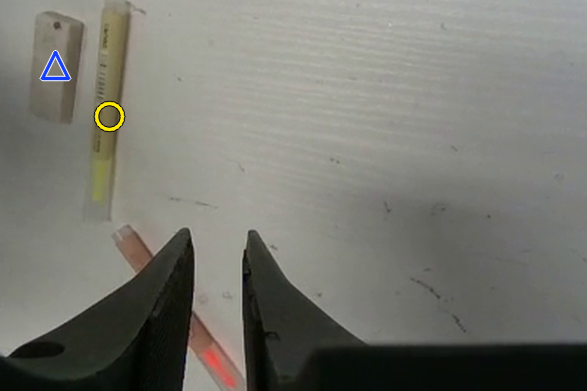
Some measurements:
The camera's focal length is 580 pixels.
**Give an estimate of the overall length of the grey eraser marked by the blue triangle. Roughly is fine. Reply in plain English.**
Looks like 5cm.

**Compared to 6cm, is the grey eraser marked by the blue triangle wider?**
no

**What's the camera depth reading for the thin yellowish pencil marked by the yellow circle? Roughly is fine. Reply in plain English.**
It's 29cm away.

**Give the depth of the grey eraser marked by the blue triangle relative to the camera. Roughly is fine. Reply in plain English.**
That's 29cm.

